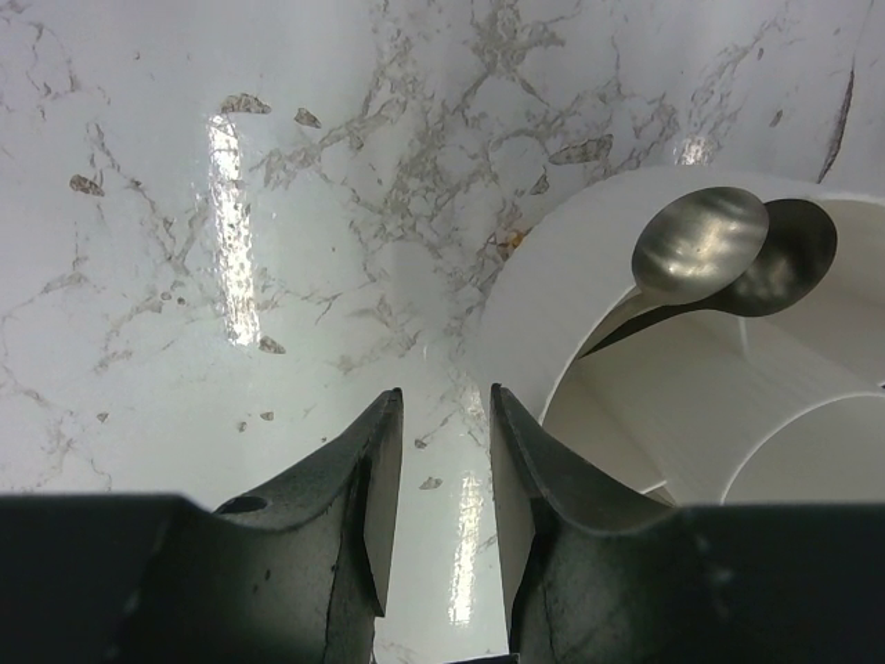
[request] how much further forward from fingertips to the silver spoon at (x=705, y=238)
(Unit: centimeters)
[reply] That'd be 1.6 centimeters.
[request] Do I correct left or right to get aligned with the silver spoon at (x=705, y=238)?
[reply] For the silver spoon at (x=705, y=238), it's right.
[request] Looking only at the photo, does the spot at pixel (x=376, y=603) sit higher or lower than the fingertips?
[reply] In the photo, the spot at pixel (x=376, y=603) appears lower than the fingertips.
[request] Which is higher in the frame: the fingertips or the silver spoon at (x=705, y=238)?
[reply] The silver spoon at (x=705, y=238) is higher in the frame.
